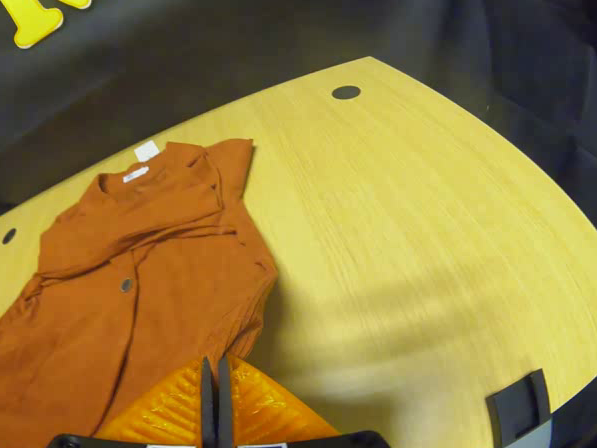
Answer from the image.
How do pixel <392, 11> and pixel <440, 183> compare, which is closer to the camera?
Pixel <440, 183> is in front.
distance pixel <334, 437> and pixel <392, 11>
Measure in cm.
Roughly 79.2 cm in a straight line.
I want to know how far pixel <179, 123> is from pixel <440, 183>. Measure in cm.
That's roughly 53.9 cm.
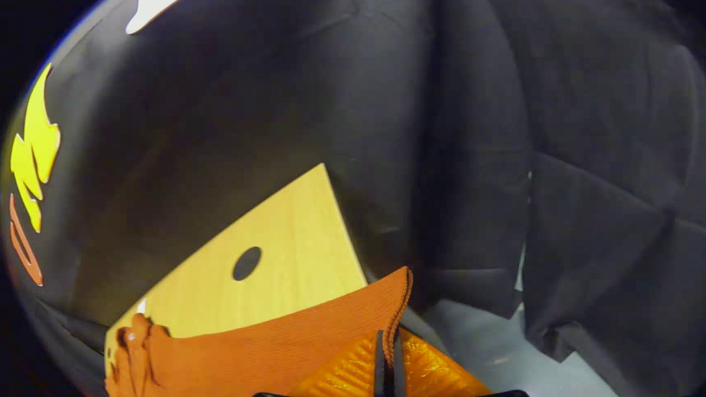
How do pixel <266, 118> and pixel <560, 292> compare, which is closer to the camera?
Pixel <266, 118> is in front.
distance pixel <391, 162> and pixel <523, 365>
Measure in cm.
Roughly 75.4 cm in a straight line.
I want to know how far pixel <266, 118> is from pixel <194, 216>. Measure in cm.
That's roughly 22.3 cm.
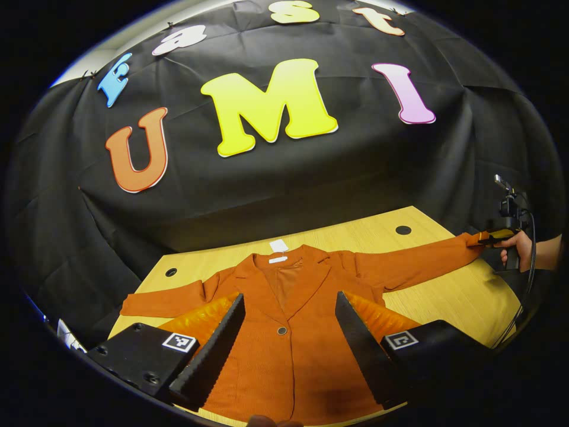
How do pixel <319, 356> and pixel <264, 101> compare, which is closer to the camera?
Pixel <319, 356> is in front.
distance pixel <200, 87> and pixel <282, 356>
Measure in cm.
Roughly 72.0 cm in a straight line.
I want to know how far pixel <395, 162> is from pixel <264, 101>. Measure in cm.
That's roughly 42.1 cm.
